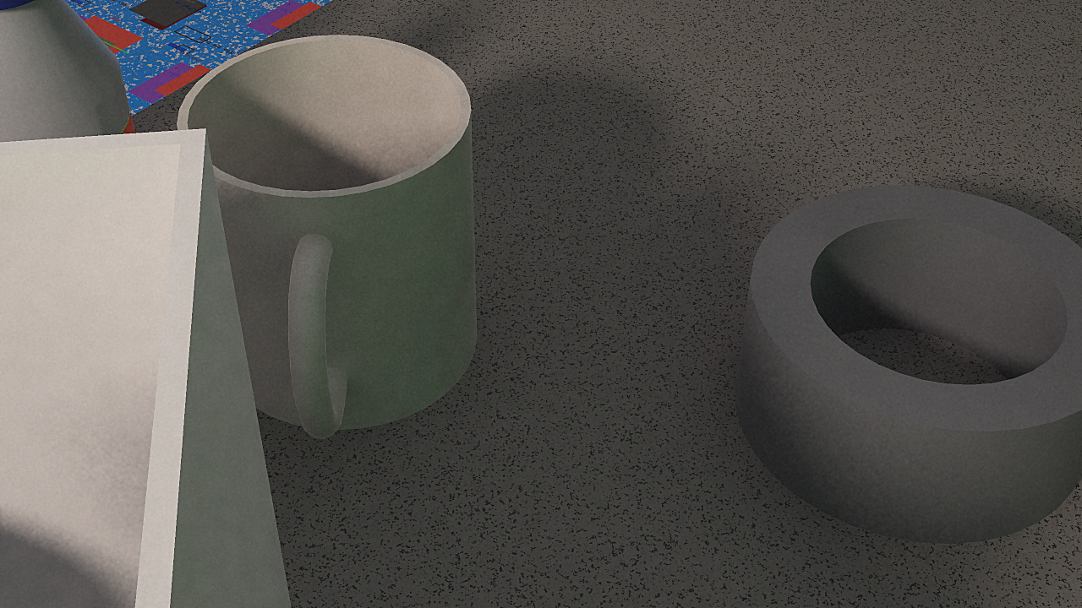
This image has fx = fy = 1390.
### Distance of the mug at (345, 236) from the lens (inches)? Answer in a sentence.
Measured from the camera, the mug at (345, 236) is 15.3 inches away.

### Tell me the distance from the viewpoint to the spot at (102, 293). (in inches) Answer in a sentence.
In camera coordinates, the spot at (102, 293) has a depth of 11.0 inches.

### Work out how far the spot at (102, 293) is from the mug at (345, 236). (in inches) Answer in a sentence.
The distance of the spot at (102, 293) from the mug at (345, 236) is about 4.6 inches.

